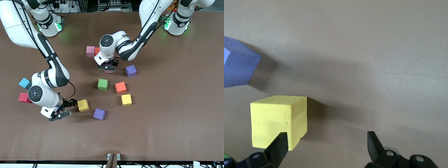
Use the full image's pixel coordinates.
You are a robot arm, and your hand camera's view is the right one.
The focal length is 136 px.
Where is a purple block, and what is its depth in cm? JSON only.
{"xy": [238, 67], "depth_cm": 19.9}
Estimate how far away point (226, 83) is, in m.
0.198
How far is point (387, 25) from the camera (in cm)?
20.1
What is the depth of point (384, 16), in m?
0.201
